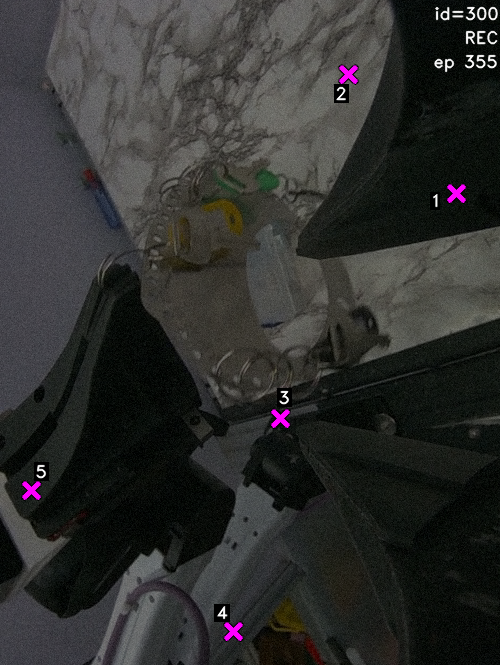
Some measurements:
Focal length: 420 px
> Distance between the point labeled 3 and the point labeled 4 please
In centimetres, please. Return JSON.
{"estimate_cm": 36.5}
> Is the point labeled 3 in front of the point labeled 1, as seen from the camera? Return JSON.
{"estimate": false}
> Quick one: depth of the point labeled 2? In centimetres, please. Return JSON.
{"estimate_cm": 39.4}
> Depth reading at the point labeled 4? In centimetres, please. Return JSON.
{"estimate_cm": 67.7}
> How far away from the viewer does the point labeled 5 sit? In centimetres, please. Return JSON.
{"estimate_cm": 19.1}
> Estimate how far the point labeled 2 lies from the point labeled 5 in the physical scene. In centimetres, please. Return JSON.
{"estimate_cm": 42.7}
